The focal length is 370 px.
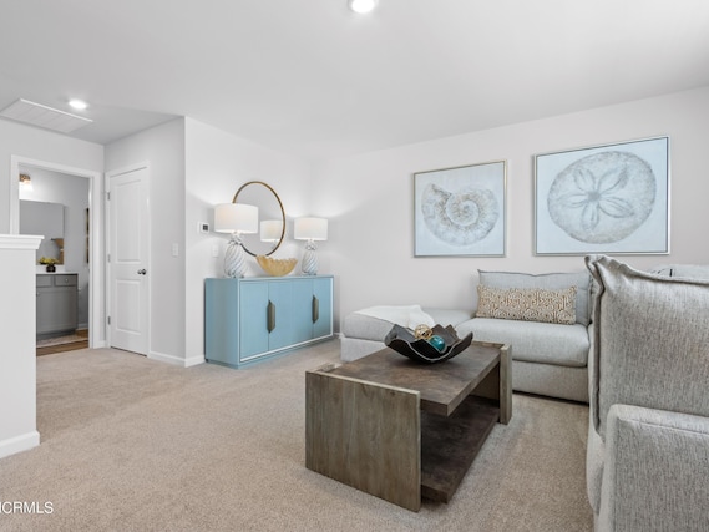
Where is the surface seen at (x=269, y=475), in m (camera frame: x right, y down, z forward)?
(-0.36, 0.89, 1.55)

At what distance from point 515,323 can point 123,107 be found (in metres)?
3.65

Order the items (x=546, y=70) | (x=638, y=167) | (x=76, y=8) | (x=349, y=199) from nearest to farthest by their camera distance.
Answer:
(x=76, y=8), (x=546, y=70), (x=638, y=167), (x=349, y=199)

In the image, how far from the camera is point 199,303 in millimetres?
3386

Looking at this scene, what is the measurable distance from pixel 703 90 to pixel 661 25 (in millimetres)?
1207

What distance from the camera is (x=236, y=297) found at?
319 cm

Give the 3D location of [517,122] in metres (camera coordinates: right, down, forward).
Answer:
(1.54, -1.35, 3.55)

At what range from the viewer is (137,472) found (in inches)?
61.2

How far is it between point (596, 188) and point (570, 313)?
1.17 meters

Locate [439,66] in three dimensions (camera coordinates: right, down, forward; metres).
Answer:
(0.57, -1.34, 2.51)

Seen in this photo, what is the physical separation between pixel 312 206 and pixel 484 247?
2235 mm

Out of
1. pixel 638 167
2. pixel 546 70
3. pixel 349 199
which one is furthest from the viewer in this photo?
pixel 349 199

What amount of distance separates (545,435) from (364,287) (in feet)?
8.77

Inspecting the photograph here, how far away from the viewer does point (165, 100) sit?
2.92 m

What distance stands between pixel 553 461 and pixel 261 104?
10.1 feet

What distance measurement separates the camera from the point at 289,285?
12.3 feet

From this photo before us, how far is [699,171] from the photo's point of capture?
2.92 metres

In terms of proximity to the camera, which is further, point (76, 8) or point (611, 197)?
point (611, 197)

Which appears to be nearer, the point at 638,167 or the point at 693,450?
the point at 693,450

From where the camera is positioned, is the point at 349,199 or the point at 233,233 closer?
the point at 233,233

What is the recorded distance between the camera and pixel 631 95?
9.85 feet

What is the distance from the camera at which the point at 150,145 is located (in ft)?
11.7

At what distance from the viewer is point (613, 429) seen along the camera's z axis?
753mm
